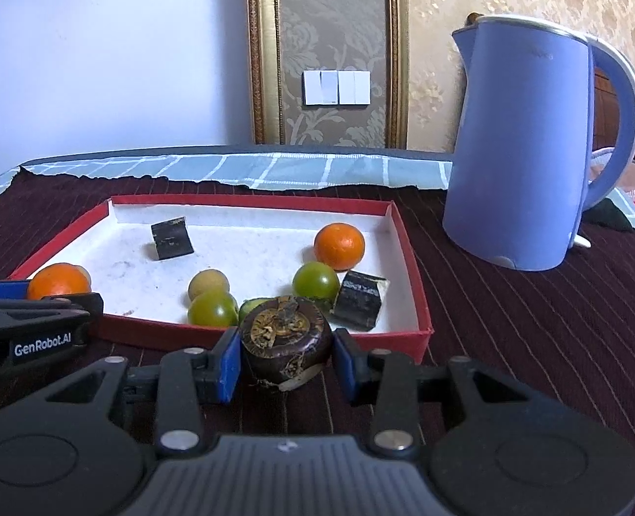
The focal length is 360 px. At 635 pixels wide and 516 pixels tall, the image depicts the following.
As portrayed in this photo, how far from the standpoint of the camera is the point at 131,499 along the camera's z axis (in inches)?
1.56

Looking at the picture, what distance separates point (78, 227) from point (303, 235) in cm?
23.3

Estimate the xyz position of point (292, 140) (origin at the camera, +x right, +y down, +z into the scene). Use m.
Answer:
(-0.062, -0.299, 0.903)

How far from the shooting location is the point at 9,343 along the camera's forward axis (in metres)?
0.09

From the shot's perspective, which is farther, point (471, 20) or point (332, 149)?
point (471, 20)

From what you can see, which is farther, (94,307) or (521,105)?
(521,105)

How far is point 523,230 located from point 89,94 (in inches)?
42.22

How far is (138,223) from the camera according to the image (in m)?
0.38

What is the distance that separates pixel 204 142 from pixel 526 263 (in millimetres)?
889

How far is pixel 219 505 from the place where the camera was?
0.139 ft

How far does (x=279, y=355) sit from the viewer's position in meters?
0.13

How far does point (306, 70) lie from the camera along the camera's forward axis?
0.82 metres

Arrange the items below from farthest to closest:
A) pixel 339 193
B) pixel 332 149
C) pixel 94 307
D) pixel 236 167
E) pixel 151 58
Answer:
pixel 151 58 > pixel 332 149 > pixel 236 167 > pixel 339 193 > pixel 94 307

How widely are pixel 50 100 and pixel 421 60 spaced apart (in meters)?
1.09

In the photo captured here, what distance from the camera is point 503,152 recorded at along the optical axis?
28.4 cm

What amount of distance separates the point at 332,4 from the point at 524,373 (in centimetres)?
89.0

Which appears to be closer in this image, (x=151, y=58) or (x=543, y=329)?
(x=543, y=329)

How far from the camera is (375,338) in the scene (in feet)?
0.64

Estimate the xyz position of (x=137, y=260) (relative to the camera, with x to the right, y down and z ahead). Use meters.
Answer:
(-0.168, 0.003, 0.315)

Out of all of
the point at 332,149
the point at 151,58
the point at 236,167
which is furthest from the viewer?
the point at 151,58

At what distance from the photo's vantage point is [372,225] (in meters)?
0.36

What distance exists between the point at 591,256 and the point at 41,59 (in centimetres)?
131.0

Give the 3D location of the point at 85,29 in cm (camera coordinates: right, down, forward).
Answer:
(-63.3, -64.1, 71.9)
